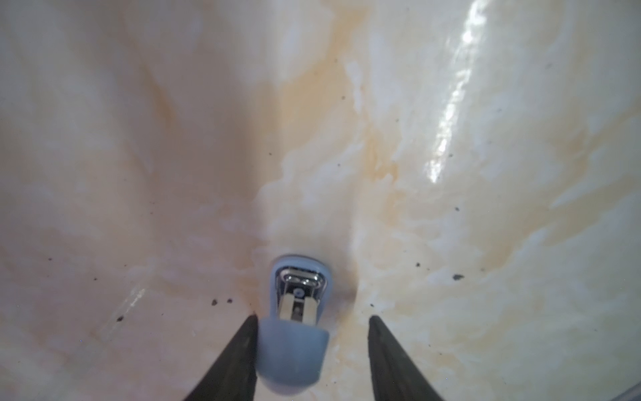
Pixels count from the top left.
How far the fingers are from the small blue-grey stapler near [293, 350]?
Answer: 20 mm.
